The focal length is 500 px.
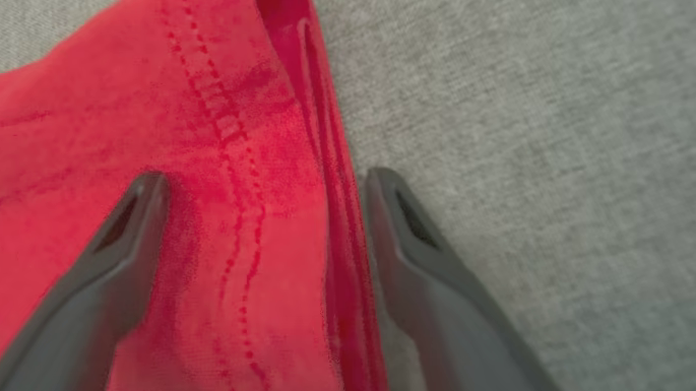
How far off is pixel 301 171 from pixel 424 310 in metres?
0.034

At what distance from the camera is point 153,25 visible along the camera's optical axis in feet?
0.287

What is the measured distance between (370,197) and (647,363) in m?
0.049

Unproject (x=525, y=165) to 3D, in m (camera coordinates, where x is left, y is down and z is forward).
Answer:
(-0.030, -0.006, 0.094)

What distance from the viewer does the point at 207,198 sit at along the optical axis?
10.3cm

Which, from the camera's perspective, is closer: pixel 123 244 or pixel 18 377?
pixel 18 377

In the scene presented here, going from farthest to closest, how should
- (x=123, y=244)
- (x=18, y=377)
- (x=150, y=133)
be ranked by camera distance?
1. (x=150, y=133)
2. (x=123, y=244)
3. (x=18, y=377)

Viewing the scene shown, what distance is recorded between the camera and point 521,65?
96 millimetres

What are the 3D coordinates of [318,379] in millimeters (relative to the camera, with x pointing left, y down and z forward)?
(5, 31, 87)

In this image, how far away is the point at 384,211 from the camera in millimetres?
91

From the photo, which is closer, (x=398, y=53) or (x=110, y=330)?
(x=110, y=330)

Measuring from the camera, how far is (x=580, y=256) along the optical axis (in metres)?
0.091

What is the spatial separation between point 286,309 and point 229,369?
17mm

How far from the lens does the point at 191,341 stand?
3.87 inches

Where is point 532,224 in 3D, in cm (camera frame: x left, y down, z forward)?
(-3.0, 0.5, 9.3)

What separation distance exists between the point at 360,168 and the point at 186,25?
0.044 m

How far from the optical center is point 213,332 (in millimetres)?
97

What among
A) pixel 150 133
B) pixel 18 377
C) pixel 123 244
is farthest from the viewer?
pixel 150 133

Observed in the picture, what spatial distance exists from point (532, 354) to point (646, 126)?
0.144ft

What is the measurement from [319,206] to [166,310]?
0.039 metres

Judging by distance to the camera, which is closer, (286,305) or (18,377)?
(18,377)

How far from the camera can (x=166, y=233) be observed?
104 millimetres

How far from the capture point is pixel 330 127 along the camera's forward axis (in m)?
0.100
